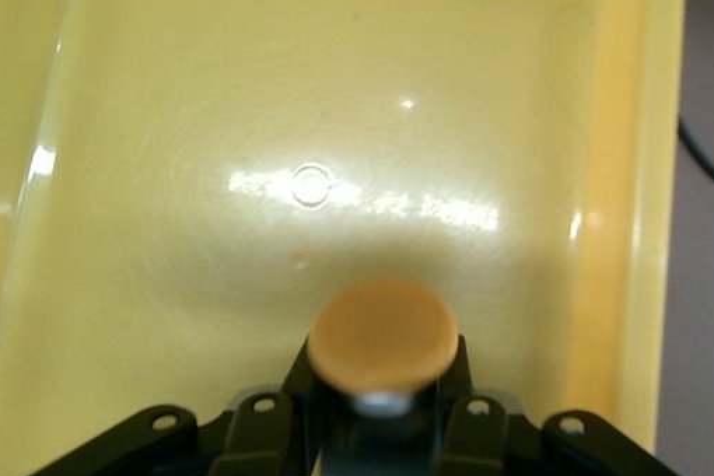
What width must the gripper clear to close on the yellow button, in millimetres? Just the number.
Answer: 38
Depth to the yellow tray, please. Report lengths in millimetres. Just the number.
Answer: 221
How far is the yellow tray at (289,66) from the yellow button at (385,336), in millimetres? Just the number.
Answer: 126
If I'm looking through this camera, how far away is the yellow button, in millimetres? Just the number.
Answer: 139
